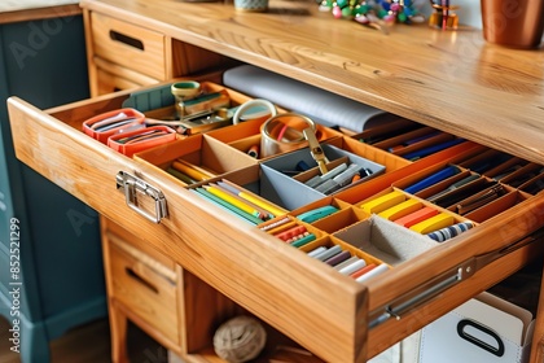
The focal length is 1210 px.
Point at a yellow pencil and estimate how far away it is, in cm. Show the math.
Position in the image: (232, 200)
Endpoints: (204, 186), (259, 215)
Size in pixels = √((259 − 204)² + (215 − 186)²) = 62 px
Physical size ≈ 8.4 cm
Distance = focal length × physical size / size in pixels = 1210 × 8.4 / 62 = 163.9 cm
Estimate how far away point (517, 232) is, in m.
1.508
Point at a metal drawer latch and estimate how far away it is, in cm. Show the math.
Position in the image: (144, 189)
Endpoints: (117, 174), (163, 217)
Size in pixels = √((163 − 117)² + (217 − 174)²) = 63 px
Physical size ≈ 8.4 cm
Distance = focal length × physical size / size in pixels = 1210 × 8.4 / 63 = 161.3 cm
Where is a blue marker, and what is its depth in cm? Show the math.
Position in the image: (433, 149)
Endpoints: (403, 157), (464, 139)
Size in pixels = √((464 − 403)² + (157 − 139)²) = 64 px
Physical size ≈ 9.3 cm
Distance = focal length × physical size / size in pixels = 1210 × 9.3 / 64 = 175.8 cm
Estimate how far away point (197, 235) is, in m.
1.522
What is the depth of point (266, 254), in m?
1.416
